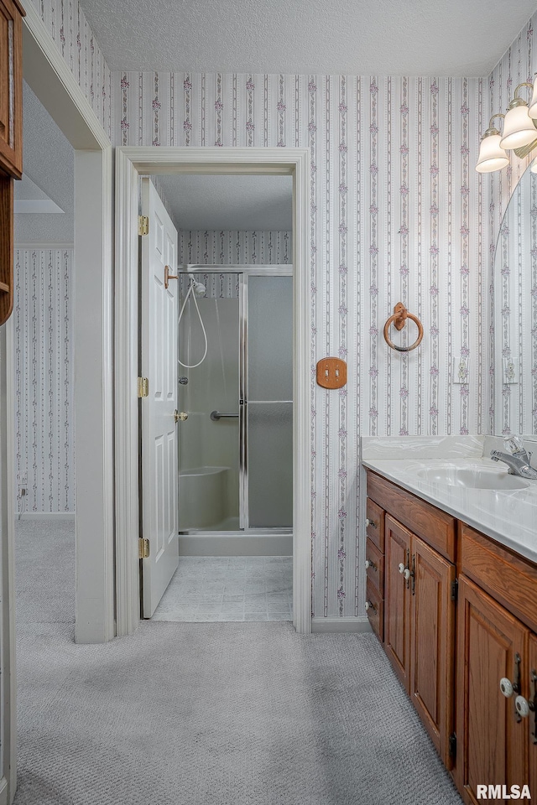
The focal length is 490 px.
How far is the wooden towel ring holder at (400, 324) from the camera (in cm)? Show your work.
Opposite edges: (388, 318), (418, 346)
Physical size ≈ 18.9 cm
Size in the image = √((418 − 388)² + (346 − 318)²) = 41 px
Depth = focal length × physical size / size in the image = 490 × 18.9 / 41 = 225.9 cm
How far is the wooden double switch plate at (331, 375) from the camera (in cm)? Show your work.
Opposite edges: (331, 356), (331, 390)
Physical size ≈ 15.5 cm
Size in the image = 390 − 356 = 34 px
Depth = focal length × physical size / size in the image = 490 × 15.5 / 34 = 223.4 cm
